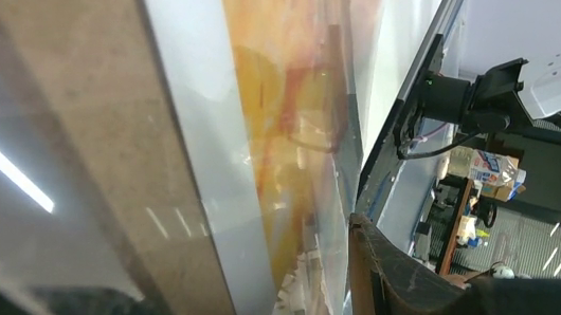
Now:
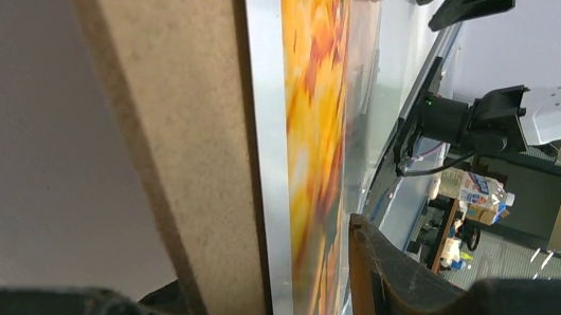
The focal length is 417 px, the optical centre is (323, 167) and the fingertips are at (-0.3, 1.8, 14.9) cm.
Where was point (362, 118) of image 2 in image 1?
[354, 98]
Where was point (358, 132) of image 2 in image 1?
[350, 113]
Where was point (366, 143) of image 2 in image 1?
[362, 125]
